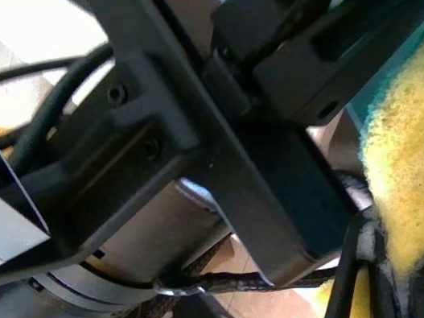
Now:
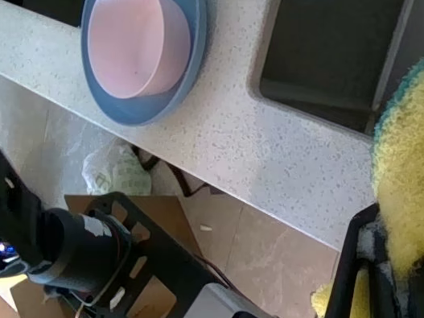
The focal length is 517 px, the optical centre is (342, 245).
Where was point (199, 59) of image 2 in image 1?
hidden
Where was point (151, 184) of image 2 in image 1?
hidden
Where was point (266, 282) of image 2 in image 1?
hidden
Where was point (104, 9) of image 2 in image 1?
hidden
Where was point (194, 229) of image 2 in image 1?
hidden
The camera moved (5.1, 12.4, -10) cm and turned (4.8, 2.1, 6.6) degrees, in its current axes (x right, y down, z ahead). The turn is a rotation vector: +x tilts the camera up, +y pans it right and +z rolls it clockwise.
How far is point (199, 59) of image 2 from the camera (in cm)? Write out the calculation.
Match in image 1: hidden, so can't triangulate
Depth by eye ≈ 51.2 cm
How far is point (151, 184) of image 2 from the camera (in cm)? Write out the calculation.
Match in image 1: hidden, so can't triangulate
Depth by eye ≈ 194.6 cm
